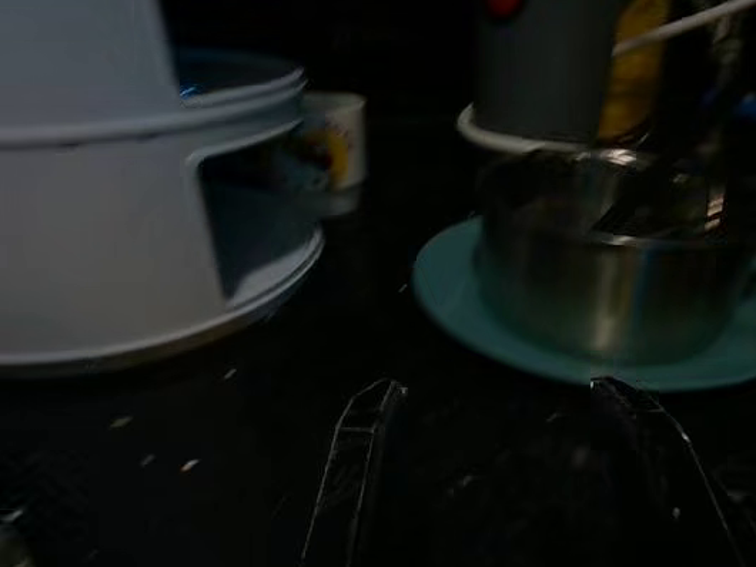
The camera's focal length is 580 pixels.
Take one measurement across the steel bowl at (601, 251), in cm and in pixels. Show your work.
Actual span ~ 12.9 cm
Endpoints: (484, 222), (741, 286)
Span in pixels = sqrt((741 - 484)**2 + (286 - 222)**2) = 265 px
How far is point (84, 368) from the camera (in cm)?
26.0
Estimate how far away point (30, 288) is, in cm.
24.1
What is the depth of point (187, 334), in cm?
27.2
